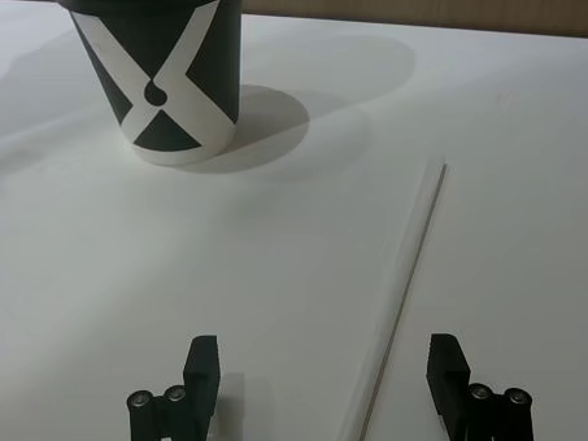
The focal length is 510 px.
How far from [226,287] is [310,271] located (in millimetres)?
37

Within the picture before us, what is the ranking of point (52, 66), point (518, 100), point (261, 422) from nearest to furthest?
point (261, 422), point (518, 100), point (52, 66)

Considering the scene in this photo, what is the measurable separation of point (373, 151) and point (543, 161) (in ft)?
0.299

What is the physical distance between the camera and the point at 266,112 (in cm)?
31.8

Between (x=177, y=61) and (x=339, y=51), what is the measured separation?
0.180 meters

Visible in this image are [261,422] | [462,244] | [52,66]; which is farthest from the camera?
[52,66]

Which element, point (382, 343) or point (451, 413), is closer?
point (451, 413)

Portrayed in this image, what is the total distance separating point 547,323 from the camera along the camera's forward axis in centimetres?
19.9

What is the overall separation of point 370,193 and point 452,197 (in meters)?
0.040

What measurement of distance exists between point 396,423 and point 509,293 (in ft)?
0.253

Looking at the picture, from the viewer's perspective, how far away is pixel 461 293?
210 mm

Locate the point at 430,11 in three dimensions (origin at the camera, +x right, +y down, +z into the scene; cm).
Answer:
(10.7, -16.4, 40.3)

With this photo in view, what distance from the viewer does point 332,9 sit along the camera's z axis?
0.420 m

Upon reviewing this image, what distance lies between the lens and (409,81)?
1.125 feet

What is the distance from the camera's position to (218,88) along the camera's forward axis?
25.5cm

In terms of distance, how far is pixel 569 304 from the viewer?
0.206 meters

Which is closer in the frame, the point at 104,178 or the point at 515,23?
the point at 104,178

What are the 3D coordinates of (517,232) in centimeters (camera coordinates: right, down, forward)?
(10.3, 0.6, 23.6)

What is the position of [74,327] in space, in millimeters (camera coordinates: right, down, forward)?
(-88, 43, 201)

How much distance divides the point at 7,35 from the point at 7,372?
334 millimetres

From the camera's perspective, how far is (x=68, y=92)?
13.54 inches

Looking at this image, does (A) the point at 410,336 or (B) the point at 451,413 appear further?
(A) the point at 410,336

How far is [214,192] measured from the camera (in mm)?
262
